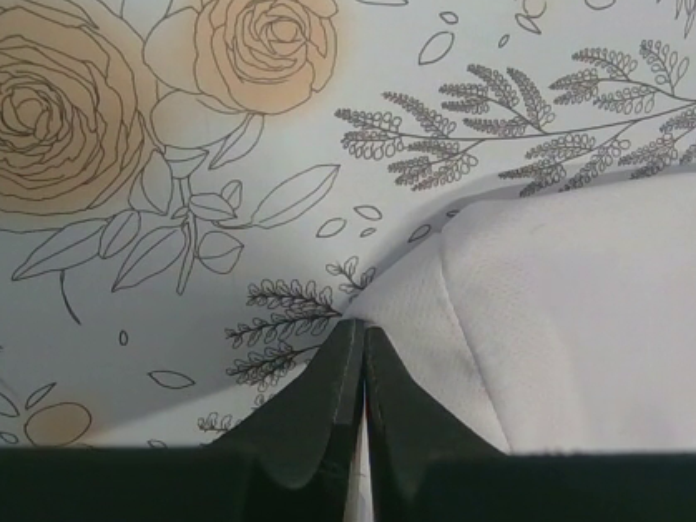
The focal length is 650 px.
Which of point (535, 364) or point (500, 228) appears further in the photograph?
point (535, 364)

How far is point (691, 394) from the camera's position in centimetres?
20.8

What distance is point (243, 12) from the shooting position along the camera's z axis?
11.3 centimetres

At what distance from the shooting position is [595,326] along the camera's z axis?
177mm

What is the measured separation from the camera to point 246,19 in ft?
0.37

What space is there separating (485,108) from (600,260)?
0.06 metres

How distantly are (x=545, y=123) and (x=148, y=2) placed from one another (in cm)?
8.7

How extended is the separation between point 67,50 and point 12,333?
54mm

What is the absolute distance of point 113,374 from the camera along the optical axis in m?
0.14

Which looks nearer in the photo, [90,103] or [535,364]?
[90,103]

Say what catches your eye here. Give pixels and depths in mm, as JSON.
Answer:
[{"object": "white cloth", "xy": [628, 288], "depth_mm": 177}]

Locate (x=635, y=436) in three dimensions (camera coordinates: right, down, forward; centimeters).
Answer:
(9.1, 5.6, 20.4)

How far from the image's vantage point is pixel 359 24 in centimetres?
12.1

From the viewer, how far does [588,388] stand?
0.18m

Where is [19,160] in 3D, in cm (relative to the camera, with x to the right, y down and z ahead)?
(-5.5, -1.7, 11.1)

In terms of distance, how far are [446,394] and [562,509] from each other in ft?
0.44

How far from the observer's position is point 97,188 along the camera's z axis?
0.385 feet

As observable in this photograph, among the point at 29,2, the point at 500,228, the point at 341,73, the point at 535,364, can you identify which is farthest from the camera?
the point at 535,364
